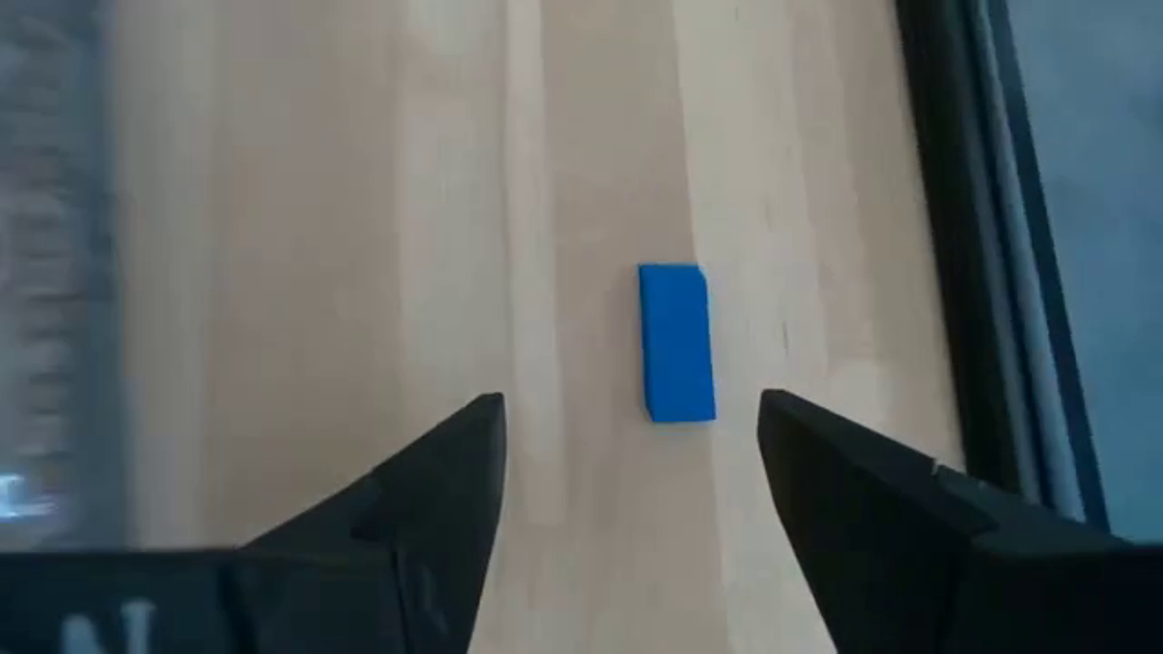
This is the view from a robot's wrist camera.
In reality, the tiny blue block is 0.020 m wide.
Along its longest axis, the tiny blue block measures 0.045 m.
